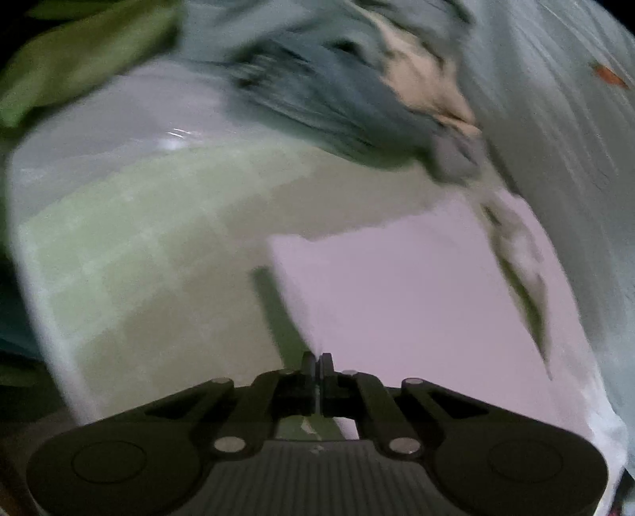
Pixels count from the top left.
Given 0.1 metres, is the mat near (159, 246) nearer the camera than that? True or false?
Answer: false
Is the spot at pixel (113, 107) nearer to the camera than the spot at pixel (135, 370), or the other way round?
Answer: the spot at pixel (135, 370)
The spot at pixel (527, 455) or the spot at pixel (121, 304), farther from camera?
Answer: the spot at pixel (121, 304)
distance the spot at pixel (135, 370) and the mat near (159, 246)
Answer in meters. Round it.
Answer: 0.08 metres
How much distance separates the camera from the spot at pixel (444, 317), in meters? Round it.
Answer: 0.25 metres
